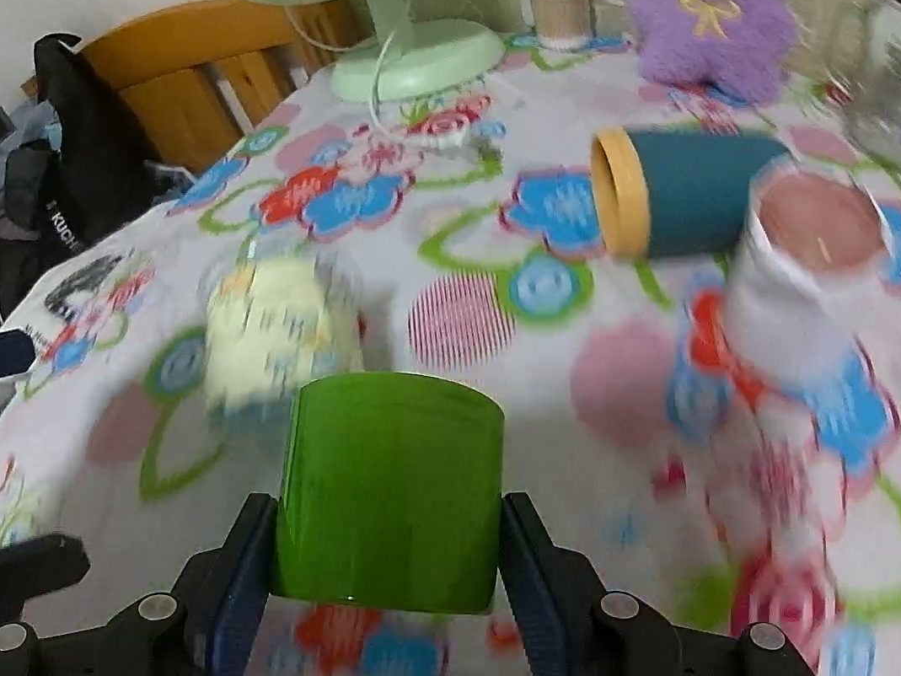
Locate the white paper cup at [791, 319] first; is the smooth green plastic cup at [392, 482] on its left or right side in the image?
Left
The purple plush stays put; if you carried the smooth green plastic cup at [392, 482] there, would you move it right or left across the image?
Right
Is the smooth green plastic cup at [392, 482] less broad than 6.4cm?
Yes
The smooth green plastic cup at [392, 482] is fixed in place. Closer to the camera or farther from it: which way does the white paper cup at [791, 319] have to go to reach it?
Closer
Does the purple plush have to move farther from or closer to the camera to get to the white paper cup at [791, 319]?
Closer
Using the purple plush as the origin, is the white paper cup at [791, 319] up or down along the image's vertical axis?
Down
Toward the purple plush in the image: is the smooth green plastic cup at [392, 482] moved up or down?
Up
